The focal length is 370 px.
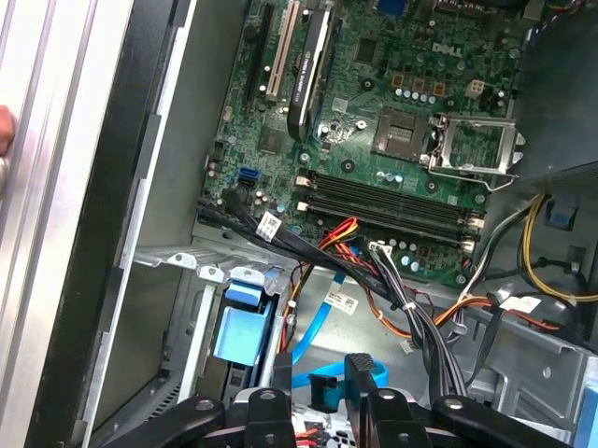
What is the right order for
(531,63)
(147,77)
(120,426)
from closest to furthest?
1. (147,77)
2. (120,426)
3. (531,63)

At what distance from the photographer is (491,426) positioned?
9.7 cm

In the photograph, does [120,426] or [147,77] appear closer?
[147,77]

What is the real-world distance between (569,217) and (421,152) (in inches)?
5.72

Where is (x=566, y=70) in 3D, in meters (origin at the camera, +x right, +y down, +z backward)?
(0.196, -0.115, -0.266)

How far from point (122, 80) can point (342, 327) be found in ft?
0.863

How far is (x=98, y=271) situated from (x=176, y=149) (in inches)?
4.16

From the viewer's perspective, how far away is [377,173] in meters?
0.326

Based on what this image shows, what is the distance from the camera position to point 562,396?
186 millimetres

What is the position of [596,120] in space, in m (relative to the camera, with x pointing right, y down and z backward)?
(0.182, -0.065, -0.222)

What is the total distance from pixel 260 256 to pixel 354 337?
0.114m

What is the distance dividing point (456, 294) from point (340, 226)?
0.136 metres

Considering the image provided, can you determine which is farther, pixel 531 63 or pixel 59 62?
pixel 59 62

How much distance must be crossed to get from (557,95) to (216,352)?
0.294 metres

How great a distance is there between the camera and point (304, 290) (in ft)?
1.109

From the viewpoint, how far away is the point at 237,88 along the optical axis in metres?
0.331

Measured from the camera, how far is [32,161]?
357mm

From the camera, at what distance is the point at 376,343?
33.9cm

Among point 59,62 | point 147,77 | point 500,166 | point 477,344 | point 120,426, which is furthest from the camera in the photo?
point 59,62

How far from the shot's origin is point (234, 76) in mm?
332

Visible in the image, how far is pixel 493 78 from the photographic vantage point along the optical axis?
323 millimetres

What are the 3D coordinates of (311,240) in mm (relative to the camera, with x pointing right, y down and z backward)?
(13, 11, -327)
